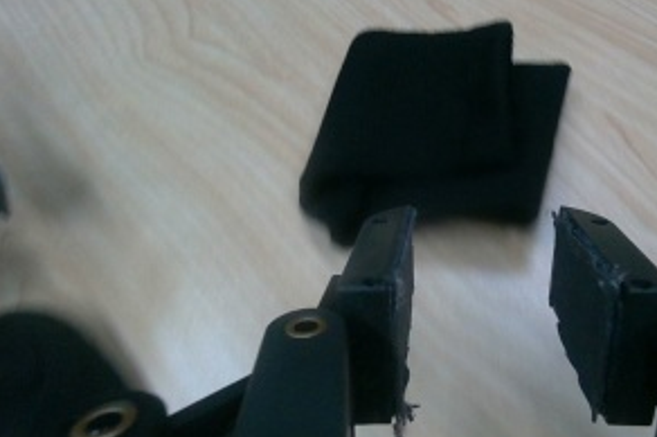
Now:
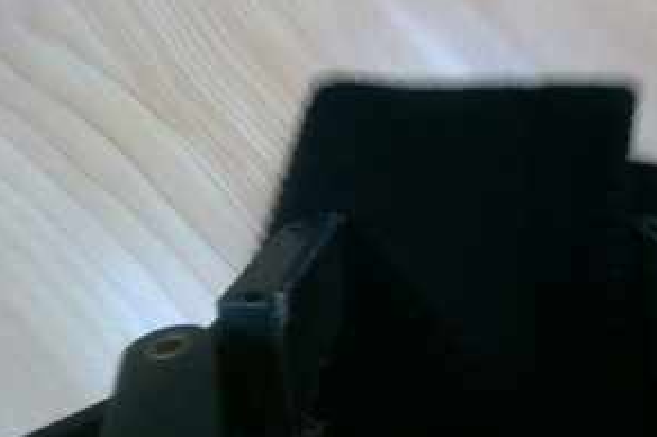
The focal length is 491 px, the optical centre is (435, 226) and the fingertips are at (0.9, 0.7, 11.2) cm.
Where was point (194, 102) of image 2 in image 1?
[285, 66]
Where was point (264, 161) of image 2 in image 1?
[323, 91]
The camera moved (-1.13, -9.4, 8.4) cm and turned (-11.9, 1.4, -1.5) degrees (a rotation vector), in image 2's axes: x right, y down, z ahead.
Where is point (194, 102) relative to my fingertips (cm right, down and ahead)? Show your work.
In image 1: (285, 66)
Lens distortion: small
With the camera's turn undone = (285, 66) rotated by (11.9, -1.4, 1.5) degrees = (262, -64)
Shift in y = -64 − 102 = -166 px
Pixels from centre = -64 − 226 = -290 px
Depth = (focal length × move down − pixels from centre × move ahead) ÷ shift = (491 × (-9.4) − (-290) × 8.4) ÷ (-166) = (-4615.4 − (-2436)) ÷ (-166) = -2179.4 ÷ (-166) = 13.1 cm
Right of the camera = (x − centre x) × depth ÷ focal length = (194 − 435) × 13.1 ÷ 491 = -6.4 cm
Down from the camera = (y − centre y) × depth ÷ focal length = (102 − 226) × 13.1 ÷ 491 = -3.3 cm
Offset = (right, down, depth) − fingertips = (-6.4, -3.3, 13.1) − (0.9, 0.7, 11.2) = (-7.3, -4.0, 1.9) cm
Between the fingers? no
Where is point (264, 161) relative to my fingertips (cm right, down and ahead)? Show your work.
In image 1: (323, 91)
Lens distortion: small
With the camera's turn undone = (323, 91) rotated by (11.9, -1.4, 1.5) degrees = (305, -32)
Shift in y = -32 − 161 = -193 px
Pixels from centre = -32 − 226 = -258 px
Depth = (focal length × move down − pixels from centre × move ahead) ÷ shift = (491 × (-9.4) − (-258) × 8.4) ÷ (-193) = (-4615.4 − (-2167.2)) ÷ (-193) = -2448.2 ÷ (-193) = 12.7 cm
Right of the camera = (x − centre x) × depth ÷ focal length = (264 − 435) × 12.7 ÷ 491 = -4.4 cm
Down from the camera = (y − centre y) × depth ÷ focal length = (161 − 226) × 12.7 ÷ 491 = -1.7 cm
Offset = (right, down, depth) − fingertips = (-4.4, -1.7, 12.7) − (0.9, 0.7, 11.2) = (-5.3, -2.4, 1.5) cm
Between the fingers? no
